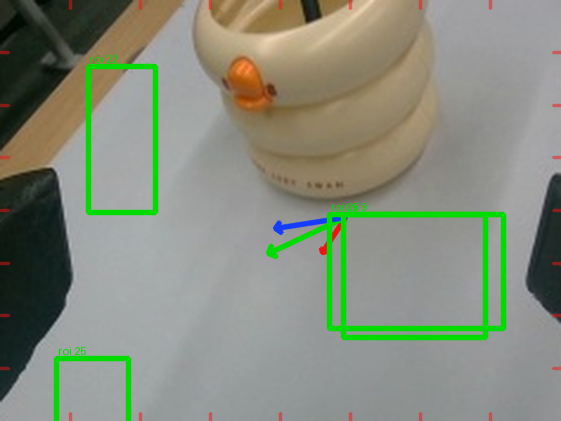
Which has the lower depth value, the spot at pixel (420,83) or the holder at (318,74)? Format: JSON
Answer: {"estimate": "holder at (318,74)"}
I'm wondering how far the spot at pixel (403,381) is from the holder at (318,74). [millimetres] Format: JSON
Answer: {"estimate_mm": 126}
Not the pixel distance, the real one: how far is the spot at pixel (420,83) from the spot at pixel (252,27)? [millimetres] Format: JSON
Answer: {"estimate_mm": 95}
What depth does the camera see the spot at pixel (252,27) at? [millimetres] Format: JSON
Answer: {"estimate_mm": 268}
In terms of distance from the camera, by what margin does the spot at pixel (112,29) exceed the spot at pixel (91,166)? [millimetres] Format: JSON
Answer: {"estimate_mm": 144}
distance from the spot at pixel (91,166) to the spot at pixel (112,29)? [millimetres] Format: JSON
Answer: {"estimate_mm": 208}
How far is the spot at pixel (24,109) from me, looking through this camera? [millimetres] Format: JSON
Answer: {"estimate_mm": 1649}
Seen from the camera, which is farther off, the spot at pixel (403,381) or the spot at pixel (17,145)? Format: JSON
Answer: {"estimate": "spot at pixel (17,145)"}
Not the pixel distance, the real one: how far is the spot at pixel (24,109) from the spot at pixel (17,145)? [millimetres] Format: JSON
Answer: {"estimate_mm": 1393}
